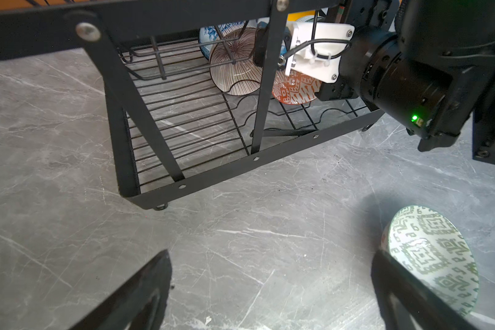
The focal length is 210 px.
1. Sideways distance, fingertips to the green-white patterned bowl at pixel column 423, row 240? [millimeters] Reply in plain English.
The left-right offset of the green-white patterned bowl with respect to the end effector is 226 mm right.
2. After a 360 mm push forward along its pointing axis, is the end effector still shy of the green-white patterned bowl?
no
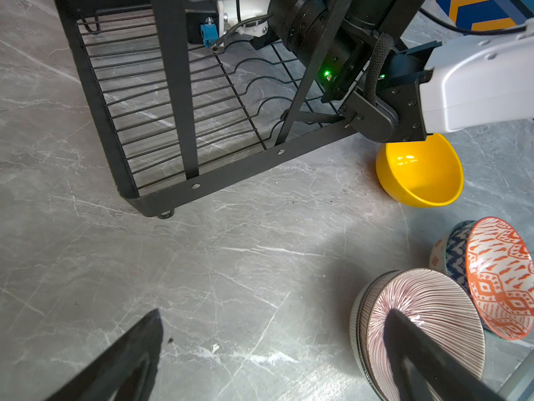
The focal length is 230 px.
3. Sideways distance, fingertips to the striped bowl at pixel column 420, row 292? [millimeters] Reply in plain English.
The left-right offset of the striped bowl at pixel column 420, row 292 with respect to the end effector is 155 mm right.
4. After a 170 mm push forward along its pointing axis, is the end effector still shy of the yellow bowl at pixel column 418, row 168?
yes
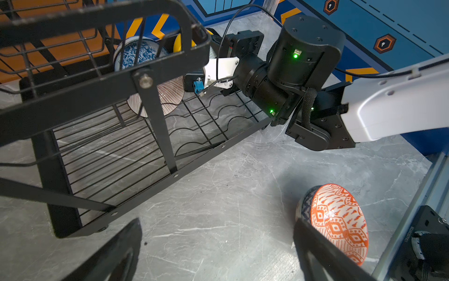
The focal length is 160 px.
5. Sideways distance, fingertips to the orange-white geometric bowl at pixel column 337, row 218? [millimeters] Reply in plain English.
The left-right offset of the orange-white geometric bowl at pixel column 337, row 218 with respect to the end effector is 227 mm right.
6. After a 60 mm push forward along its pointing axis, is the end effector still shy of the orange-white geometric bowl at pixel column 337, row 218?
yes
